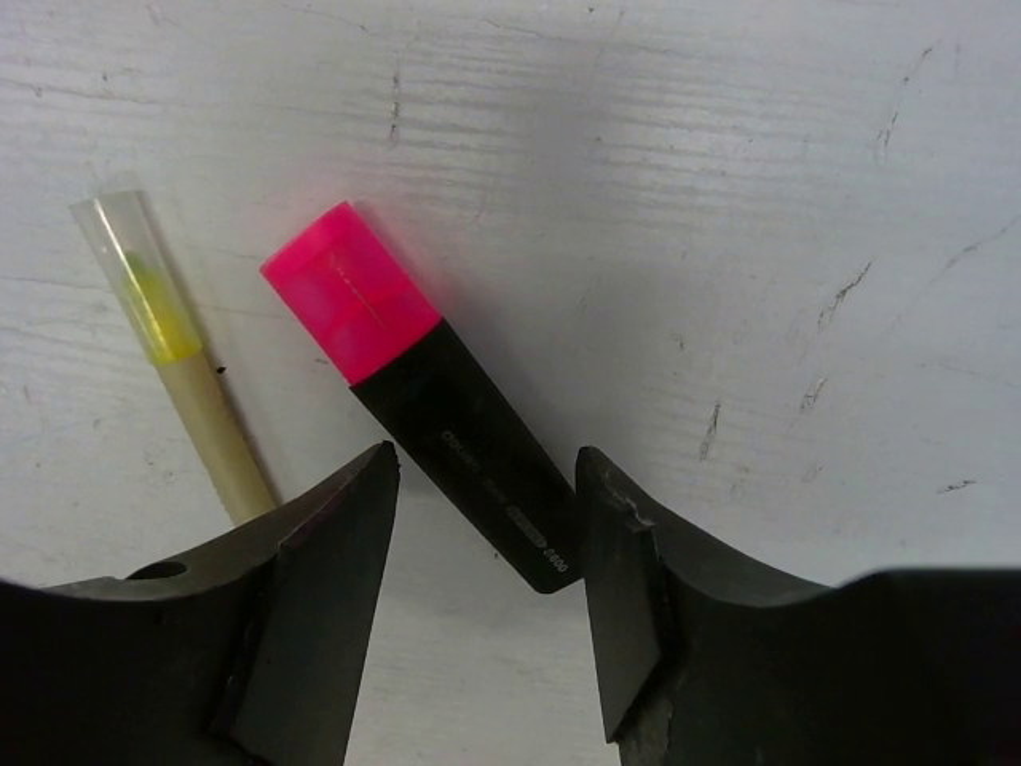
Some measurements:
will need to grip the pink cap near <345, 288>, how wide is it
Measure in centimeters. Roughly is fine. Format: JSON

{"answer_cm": 3}

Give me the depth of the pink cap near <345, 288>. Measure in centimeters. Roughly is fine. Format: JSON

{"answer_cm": 13}

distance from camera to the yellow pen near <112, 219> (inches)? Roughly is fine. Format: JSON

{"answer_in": 6}

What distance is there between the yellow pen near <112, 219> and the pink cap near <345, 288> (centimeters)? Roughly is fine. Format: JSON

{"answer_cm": 6}

